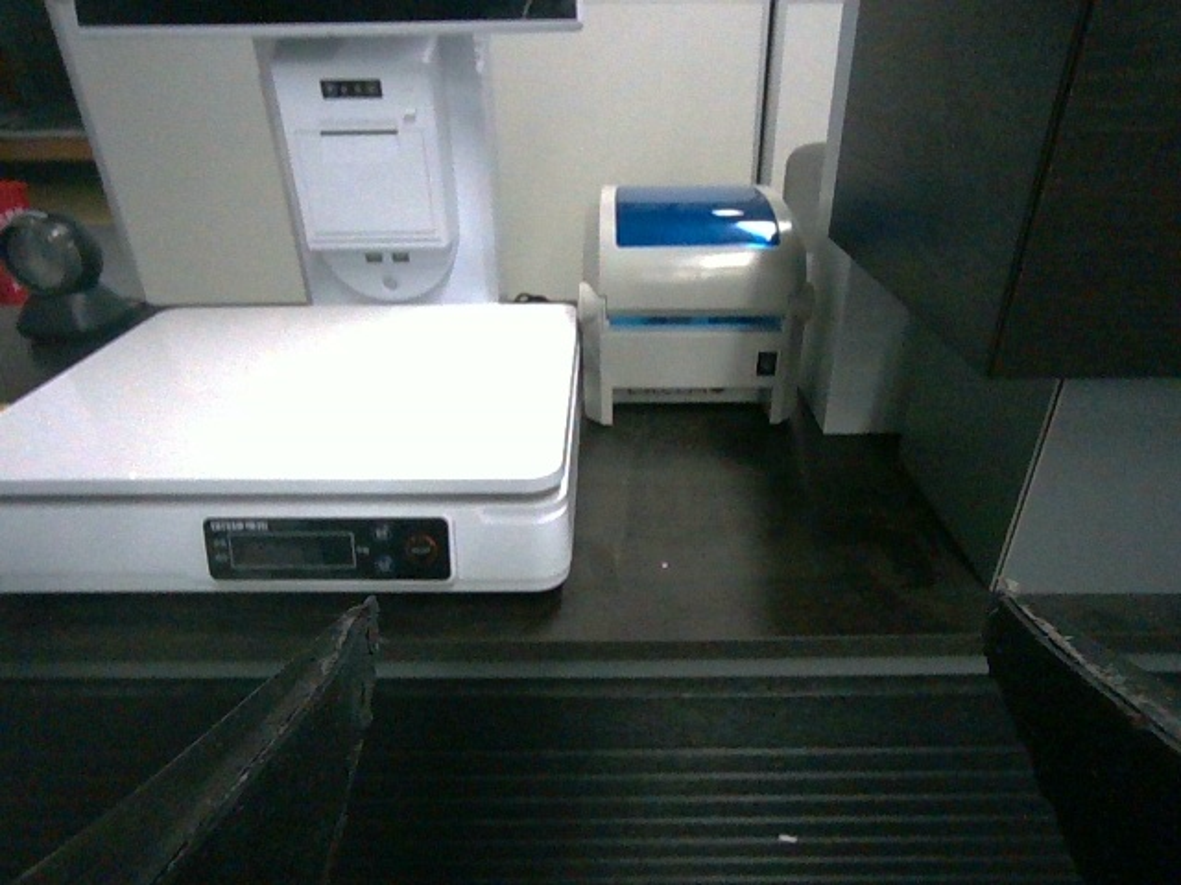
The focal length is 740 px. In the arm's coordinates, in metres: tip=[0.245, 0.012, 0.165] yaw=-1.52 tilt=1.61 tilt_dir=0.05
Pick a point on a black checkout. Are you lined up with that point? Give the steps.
Black checkout: at (739, 519)
Spot straight below the gripper: below the picture
Offset right in the picture ≈ 0.079 m
Offset up in the picture ≈ 0.351 m
Picture right, in the arm's axes = (cos(yaw), sin(yaw)) = (cos(-1.52), sin(-1.52)) = (0.051, -0.999)
Picture up, in the arm's axes = (-sin(yaw), cos(yaw)) = (0.999, 0.051)
Move = offset right × picture right + offset up × picture up = 0.079 × (0.051, -0.999) + 0.351 × (0.999, 0.051) = (0.355, -0.061) m
Target = tip + move = (0.245, 0.012) + (0.355, -0.061) = (0.600, -0.049) m
Distance to move = √(0.355² + (-0.061)²) = 0.360 m
Lined up (within 0.02 m)? 0.360 ≥ 0.02, so no
